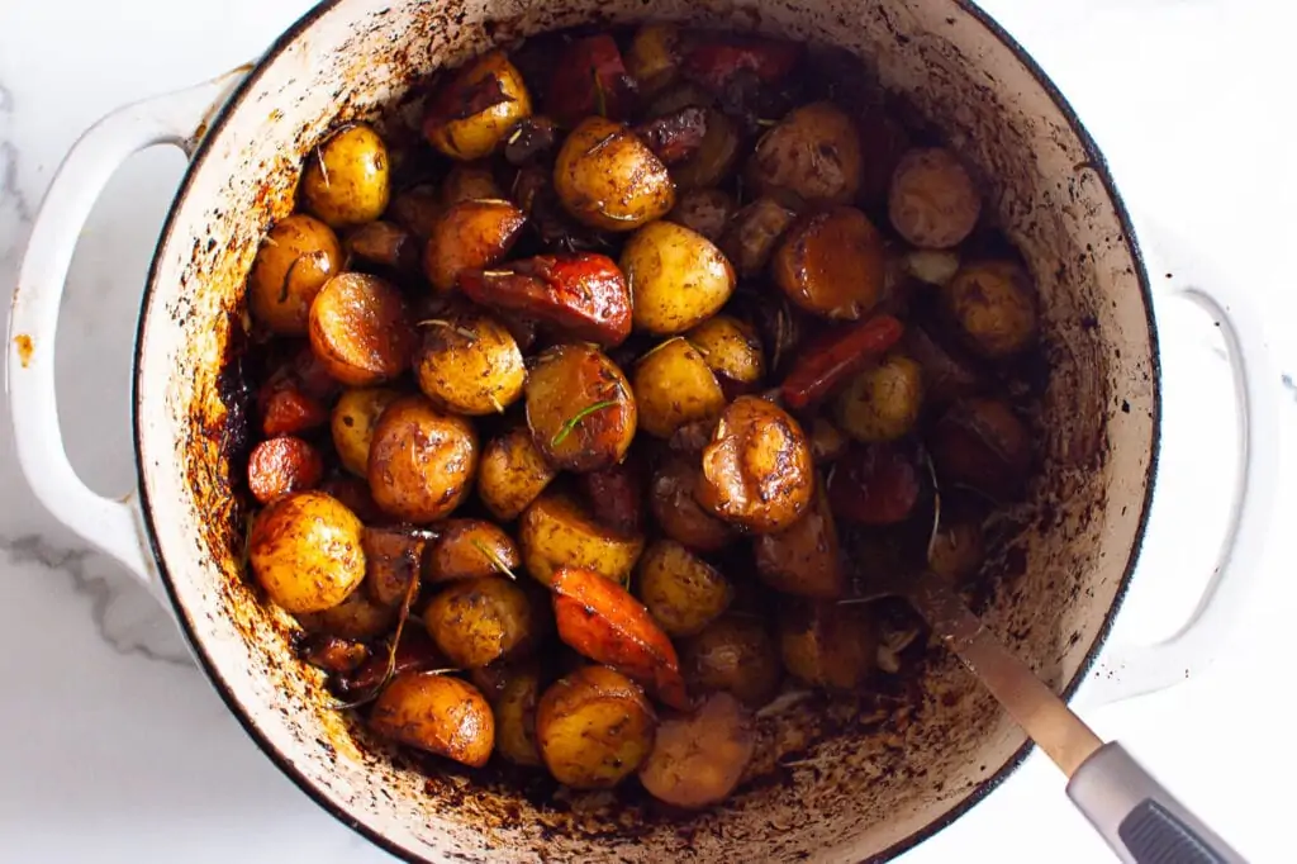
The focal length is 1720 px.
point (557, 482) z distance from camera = 521 mm
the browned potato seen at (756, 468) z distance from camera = 493 mm
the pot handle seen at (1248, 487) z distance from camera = 464 mm
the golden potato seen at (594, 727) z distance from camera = 500 mm
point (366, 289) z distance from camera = 509 mm
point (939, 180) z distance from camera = 521 mm
